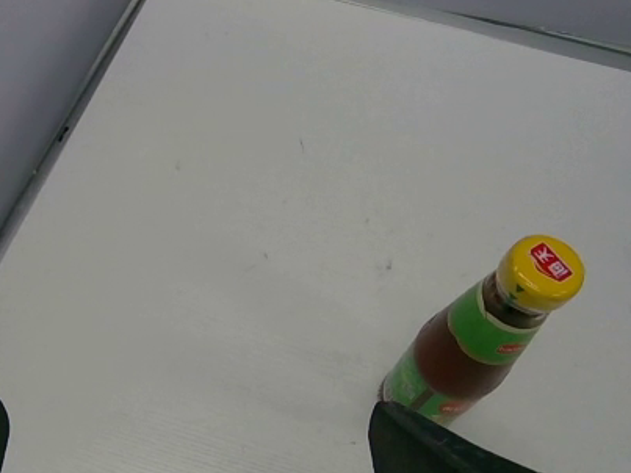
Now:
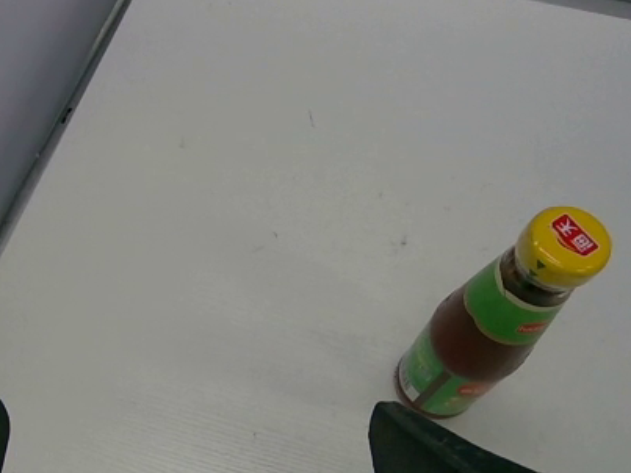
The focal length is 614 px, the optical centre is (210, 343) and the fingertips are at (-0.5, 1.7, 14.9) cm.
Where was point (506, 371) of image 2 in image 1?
[486, 390]
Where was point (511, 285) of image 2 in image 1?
[492, 308]
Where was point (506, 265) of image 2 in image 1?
[488, 288]
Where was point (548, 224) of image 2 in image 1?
[527, 251]
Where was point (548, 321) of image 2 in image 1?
[526, 343]
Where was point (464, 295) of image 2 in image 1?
[447, 316]
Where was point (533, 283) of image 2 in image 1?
[512, 306]
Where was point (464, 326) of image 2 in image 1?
[447, 345]
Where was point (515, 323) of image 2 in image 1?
[496, 343]
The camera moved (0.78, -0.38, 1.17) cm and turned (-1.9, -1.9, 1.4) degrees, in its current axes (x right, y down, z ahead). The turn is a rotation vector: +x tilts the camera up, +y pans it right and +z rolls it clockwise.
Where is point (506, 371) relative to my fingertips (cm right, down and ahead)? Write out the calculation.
Match in image 1: (486, 390)
Lens distortion: small
With the camera's turn undone = (486, 390) rotated by (1.9, 1.9, -1.4) degrees = (511, 363)
Parallax in y = 363 − 371 = -8 px, too small to triangulate
Depth by eye ≈ 30.8 cm
Right of the camera ≈ 15.0 cm
Down from the camera ≈ 1.5 cm
From the fingertips = (right, down, depth) − fingertips = (15.0, 1.5, 30.8) − (-0.5, 1.7, 14.9) = (15.5, -0.2, 15.9) cm
Between the fingers? no
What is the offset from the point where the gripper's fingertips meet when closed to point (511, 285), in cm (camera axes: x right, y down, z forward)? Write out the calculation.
Match in image 1: (492, 308)
Lens distortion: small
With the camera's turn undone = (492, 308) rotated by (1.9, 1.9, -1.4) degrees = (517, 280)
Parallax in x = 517 − 511 = 6 px, too small to triangulate
Depth by eye ≈ 25.6 cm
Right of the camera ≈ 12.7 cm
Down from the camera ≈ -2.4 cm
From the fingertips = (right, down, depth) − fingertips = (12.7, -2.4, 25.6) − (-0.5, 1.7, 14.9) = (13.2, -4.1, 10.7) cm
Between the fingers? no
